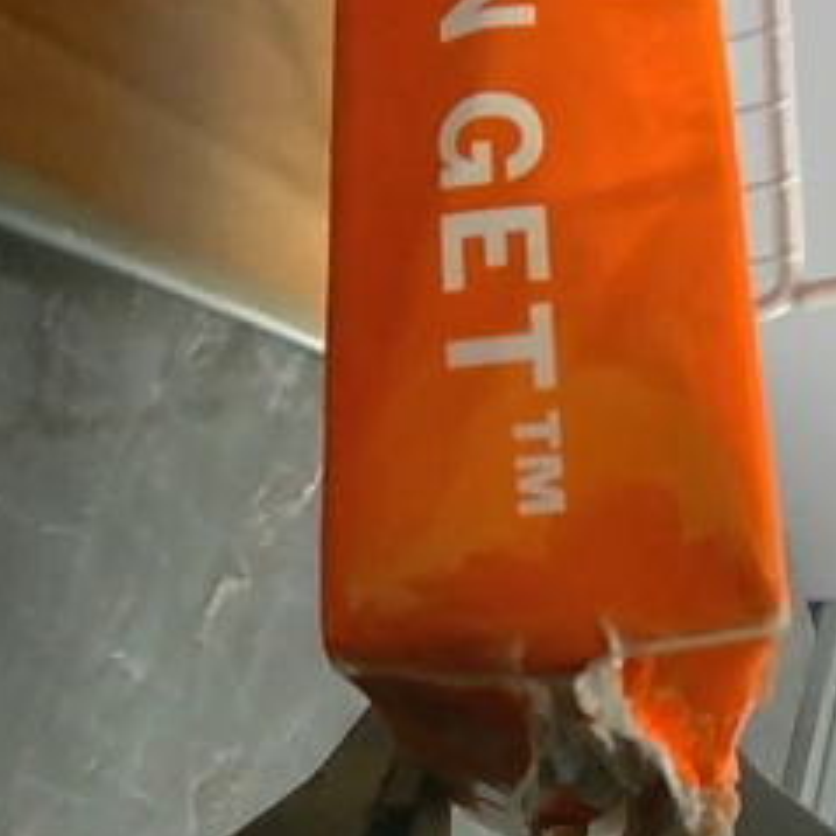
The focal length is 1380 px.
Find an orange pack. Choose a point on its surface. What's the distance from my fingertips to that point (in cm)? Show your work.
Where the fingertips would meet: at (544, 694), depth: about 14.9 cm
Orange pack: at (550, 498), depth: about 7.3 cm
Ahead = object depth - fingertip depth = 7.3 - 14.9 = -7.6 cm
Right of the fingertips: about 0.1 cm
Down from the fingertips: about -2.0 cm
Total distance = sqrt(ahead^2 + right^2 + down^2) = sqrt((-7.6)^2 + 0.1^2 + (-2.0)^2) = 7.9 cm
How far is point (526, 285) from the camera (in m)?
0.076
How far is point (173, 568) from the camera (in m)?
0.198
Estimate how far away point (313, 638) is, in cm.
22.7
